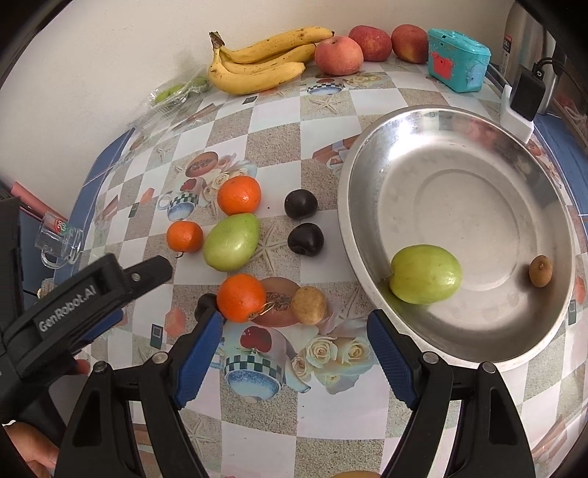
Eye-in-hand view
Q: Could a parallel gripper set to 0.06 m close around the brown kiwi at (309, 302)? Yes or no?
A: yes
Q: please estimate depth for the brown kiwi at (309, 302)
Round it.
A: 0.14 m
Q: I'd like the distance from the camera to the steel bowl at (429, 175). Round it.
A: 0.17 m
